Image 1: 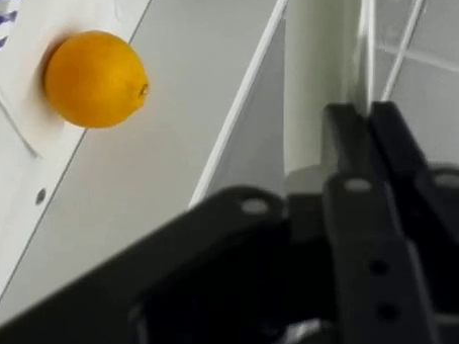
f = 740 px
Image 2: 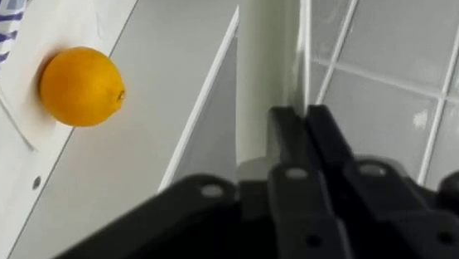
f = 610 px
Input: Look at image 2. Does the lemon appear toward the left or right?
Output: left
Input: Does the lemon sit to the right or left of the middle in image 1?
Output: left
